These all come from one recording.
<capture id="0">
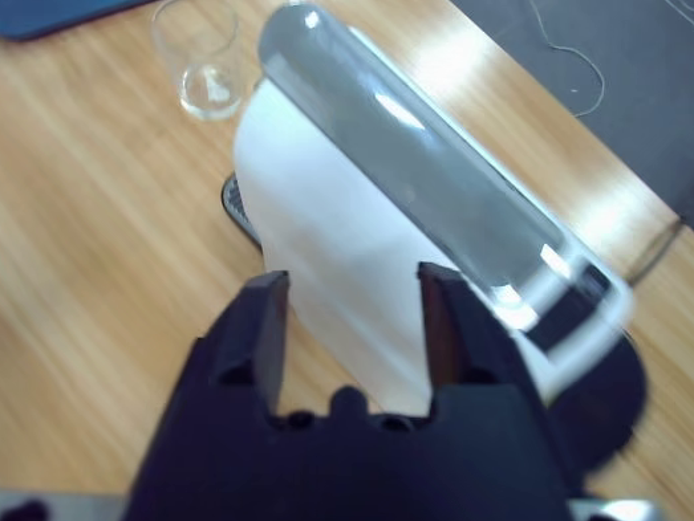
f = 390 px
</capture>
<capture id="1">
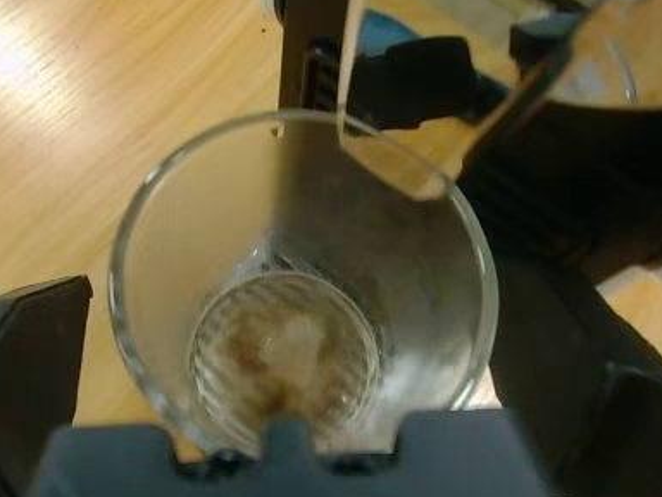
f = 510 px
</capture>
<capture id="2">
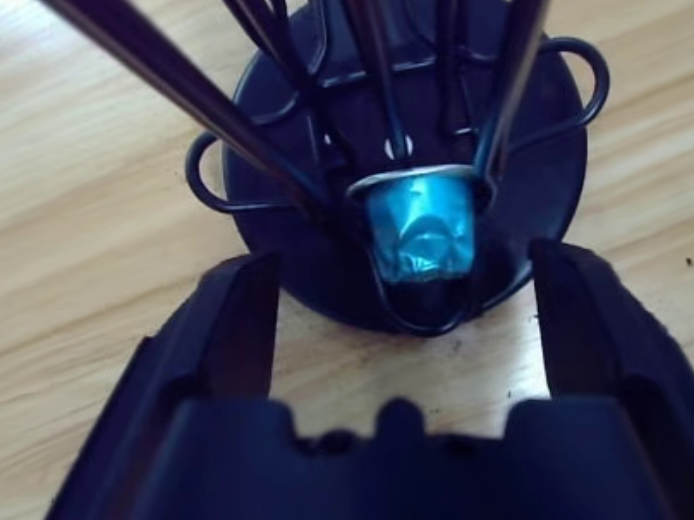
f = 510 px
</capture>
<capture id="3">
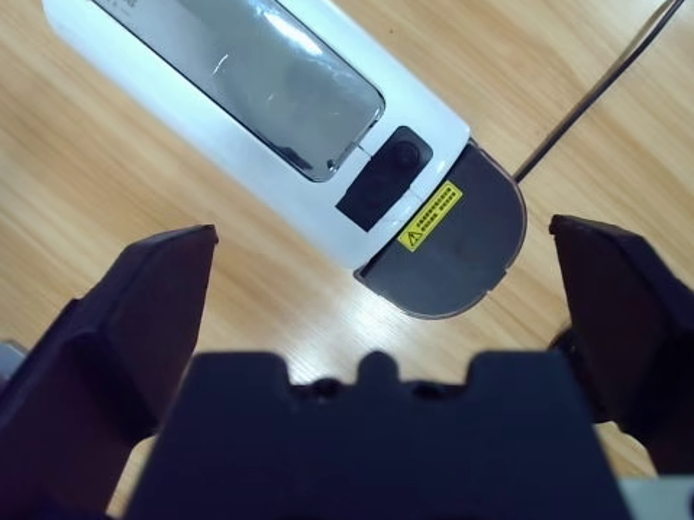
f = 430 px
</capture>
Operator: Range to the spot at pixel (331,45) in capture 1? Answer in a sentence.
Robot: The photo places the spot at pixel (331,45) in capture 1 at a depth of 10.5 centimetres.
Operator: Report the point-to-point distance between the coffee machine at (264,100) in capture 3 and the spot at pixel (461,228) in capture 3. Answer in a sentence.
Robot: Between the coffee machine at (264,100) in capture 3 and the spot at pixel (461,228) in capture 3, the distance is 12.9 centimetres.
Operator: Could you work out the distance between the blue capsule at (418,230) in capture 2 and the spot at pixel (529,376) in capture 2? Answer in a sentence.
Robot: In the real scene, the blue capsule at (418,230) in capture 2 and the spot at pixel (529,376) in capture 2 are separated by 6.5 centimetres, point to point.
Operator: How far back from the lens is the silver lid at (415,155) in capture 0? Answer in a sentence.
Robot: The range from the camera to the silver lid at (415,155) in capture 0 is 17.7 centimetres.
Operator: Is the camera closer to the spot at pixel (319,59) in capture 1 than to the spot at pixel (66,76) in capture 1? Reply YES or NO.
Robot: YES.
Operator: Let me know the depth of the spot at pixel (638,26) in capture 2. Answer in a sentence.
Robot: In camera coordinates, the spot at pixel (638,26) in capture 2 has a depth of 15.5 centimetres.
